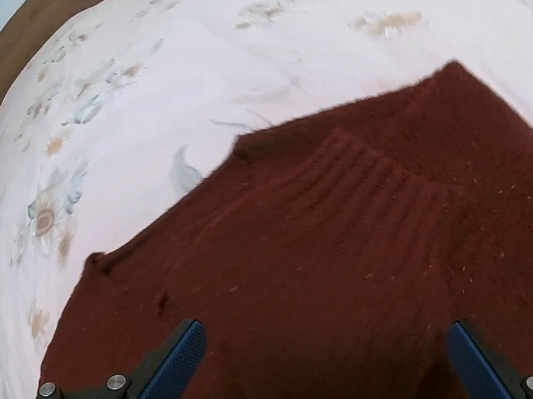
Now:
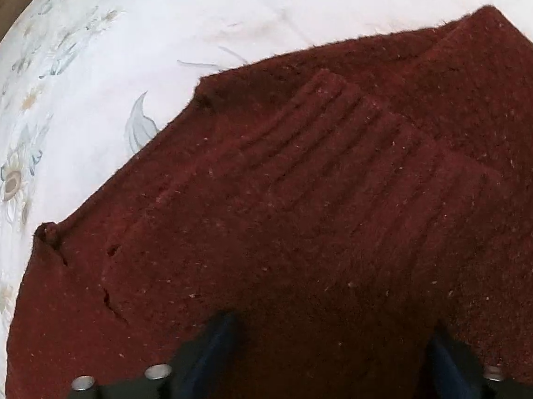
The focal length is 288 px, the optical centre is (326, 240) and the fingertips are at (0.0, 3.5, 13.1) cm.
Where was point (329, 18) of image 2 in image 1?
[330, 82]
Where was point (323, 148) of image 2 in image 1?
[341, 184]
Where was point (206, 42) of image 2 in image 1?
[232, 103]
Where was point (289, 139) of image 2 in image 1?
[317, 179]
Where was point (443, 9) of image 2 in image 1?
[419, 65]
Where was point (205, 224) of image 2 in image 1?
[255, 238]
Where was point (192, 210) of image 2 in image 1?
[244, 229]
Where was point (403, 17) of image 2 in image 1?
[388, 76]
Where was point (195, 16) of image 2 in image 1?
[221, 80]
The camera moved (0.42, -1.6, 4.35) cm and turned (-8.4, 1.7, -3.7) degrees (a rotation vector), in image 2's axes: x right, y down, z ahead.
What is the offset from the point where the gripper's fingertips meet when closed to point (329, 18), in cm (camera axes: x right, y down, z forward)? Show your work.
In image 1: (330, 82)
Lens distortion: too large to triangulate
Depth by eye ≈ 13.1 cm
Right of the camera ≈ 0.1 cm
Down from the camera ≈ -12.9 cm
From the fingertips = (right, down, depth) - fingertips = (0.1, -12.9, 13.1) - (0.0, 3.5, 13.1) = (0.1, -16.4, 0.0) cm
Between the fingers? no
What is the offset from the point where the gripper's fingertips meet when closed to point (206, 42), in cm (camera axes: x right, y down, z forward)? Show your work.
In image 1: (232, 103)
Lens distortion: too large to triangulate
Depth by eye ≈ 14.3 cm
Right of the camera ≈ -7.8 cm
Down from the camera ≈ -13.0 cm
From the fingertips = (right, down, depth) - fingertips = (-7.8, -13.0, 14.3) - (0.0, 3.5, 13.1) = (-7.8, -16.5, 1.2) cm
Between the fingers? no
